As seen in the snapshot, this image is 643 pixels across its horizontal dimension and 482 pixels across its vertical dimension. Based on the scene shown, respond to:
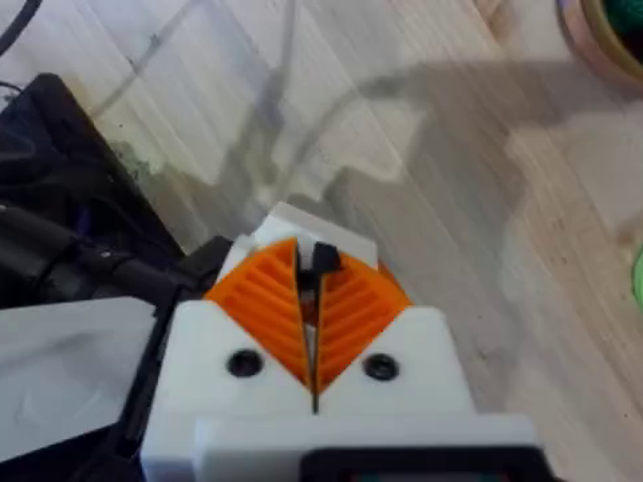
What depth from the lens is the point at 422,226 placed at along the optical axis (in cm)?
36.7

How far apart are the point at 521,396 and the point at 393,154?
0.21 m

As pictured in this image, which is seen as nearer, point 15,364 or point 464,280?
point 15,364

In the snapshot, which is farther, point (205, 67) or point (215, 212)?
point (215, 212)

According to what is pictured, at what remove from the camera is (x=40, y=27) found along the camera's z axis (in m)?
0.38

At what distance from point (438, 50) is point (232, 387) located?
0.934 feet

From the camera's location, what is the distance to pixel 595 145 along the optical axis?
328 millimetres

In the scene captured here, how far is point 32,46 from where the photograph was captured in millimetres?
388

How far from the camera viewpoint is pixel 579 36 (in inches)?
10.95

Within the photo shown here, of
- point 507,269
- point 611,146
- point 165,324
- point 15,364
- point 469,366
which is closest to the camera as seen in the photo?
point 15,364

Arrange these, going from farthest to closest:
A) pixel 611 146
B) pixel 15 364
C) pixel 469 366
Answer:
pixel 469 366
pixel 611 146
pixel 15 364

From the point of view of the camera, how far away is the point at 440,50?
33.0 cm

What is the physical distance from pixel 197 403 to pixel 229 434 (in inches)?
0.79

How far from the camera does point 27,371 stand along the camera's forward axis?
174 mm

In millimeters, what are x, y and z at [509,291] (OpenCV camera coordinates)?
(138, 37, 368)

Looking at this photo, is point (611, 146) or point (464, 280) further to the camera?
point (464, 280)

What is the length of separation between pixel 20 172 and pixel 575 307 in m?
0.38

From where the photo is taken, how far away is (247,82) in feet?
1.19

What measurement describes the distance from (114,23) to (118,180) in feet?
0.40

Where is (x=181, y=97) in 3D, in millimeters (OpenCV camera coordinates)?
(-109, -112, 375)

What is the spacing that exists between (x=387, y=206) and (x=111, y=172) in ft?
0.74

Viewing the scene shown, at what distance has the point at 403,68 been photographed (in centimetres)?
33.8

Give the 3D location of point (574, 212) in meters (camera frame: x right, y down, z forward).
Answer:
(0.173, -0.020, 0.343)
